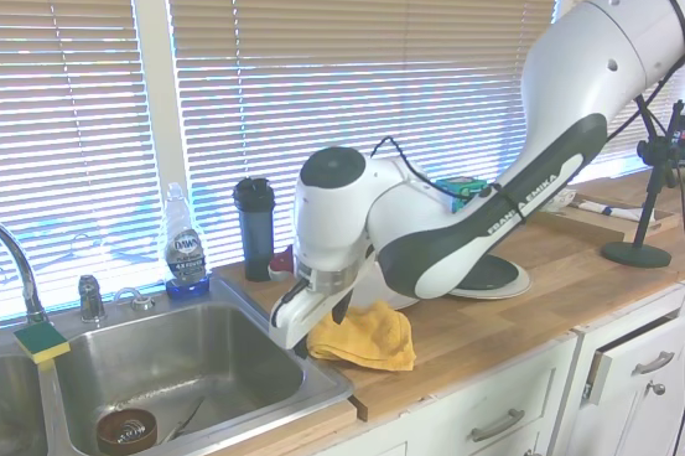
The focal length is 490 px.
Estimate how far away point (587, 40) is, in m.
0.464
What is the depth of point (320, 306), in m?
0.688
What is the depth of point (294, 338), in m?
0.679
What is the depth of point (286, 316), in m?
0.639
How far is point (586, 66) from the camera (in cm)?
46.5
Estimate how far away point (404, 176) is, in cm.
56.8
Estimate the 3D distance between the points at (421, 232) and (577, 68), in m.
0.208
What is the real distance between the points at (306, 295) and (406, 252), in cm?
17.1
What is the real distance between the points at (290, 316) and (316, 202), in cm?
16.8
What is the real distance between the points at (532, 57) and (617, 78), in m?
0.081
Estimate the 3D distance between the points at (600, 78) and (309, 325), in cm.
43.0
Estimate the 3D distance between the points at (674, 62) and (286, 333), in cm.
49.6
